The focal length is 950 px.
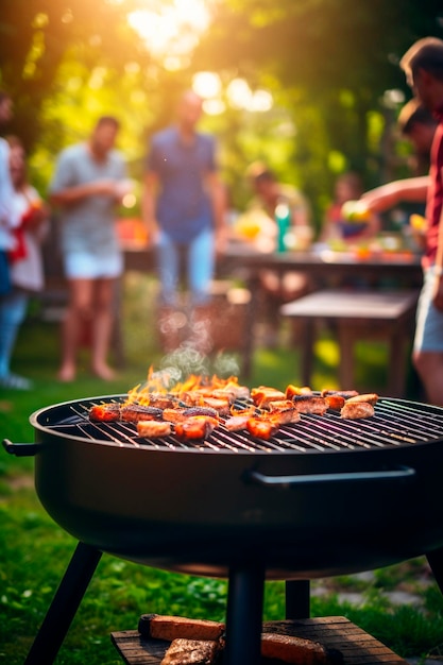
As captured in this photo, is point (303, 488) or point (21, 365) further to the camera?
point (21, 365)

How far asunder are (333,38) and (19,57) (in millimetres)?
3887

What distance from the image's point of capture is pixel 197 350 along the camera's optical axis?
10.2 metres

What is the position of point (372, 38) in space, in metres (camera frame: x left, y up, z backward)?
(-1.51, 2.94, -9.48)

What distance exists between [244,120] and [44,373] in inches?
1072

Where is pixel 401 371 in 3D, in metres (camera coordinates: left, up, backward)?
(-1.39, -0.30, -7.33)

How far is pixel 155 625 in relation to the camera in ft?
9.02

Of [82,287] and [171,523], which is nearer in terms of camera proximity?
[171,523]

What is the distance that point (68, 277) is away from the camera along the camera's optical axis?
8.65m

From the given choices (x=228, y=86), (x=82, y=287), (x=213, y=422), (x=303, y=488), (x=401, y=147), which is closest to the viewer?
(x=303, y=488)

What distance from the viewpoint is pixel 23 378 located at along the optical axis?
8961 millimetres

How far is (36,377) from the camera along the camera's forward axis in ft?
29.6

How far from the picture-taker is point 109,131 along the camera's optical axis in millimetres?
8375

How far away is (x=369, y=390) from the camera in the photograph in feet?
28.5

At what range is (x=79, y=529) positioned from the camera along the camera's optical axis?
242cm

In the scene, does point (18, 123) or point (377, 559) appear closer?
point (377, 559)

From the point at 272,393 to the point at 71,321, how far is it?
617 centimetres

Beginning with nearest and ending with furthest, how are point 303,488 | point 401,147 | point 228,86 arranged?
point 303,488 → point 228,86 → point 401,147

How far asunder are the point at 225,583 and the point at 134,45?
5.83m

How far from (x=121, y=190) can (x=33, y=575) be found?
5.20m

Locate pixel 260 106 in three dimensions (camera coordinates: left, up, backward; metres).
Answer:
(-1.29, 7.43, -31.16)

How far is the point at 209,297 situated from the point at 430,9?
349 centimetres

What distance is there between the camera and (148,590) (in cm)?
379
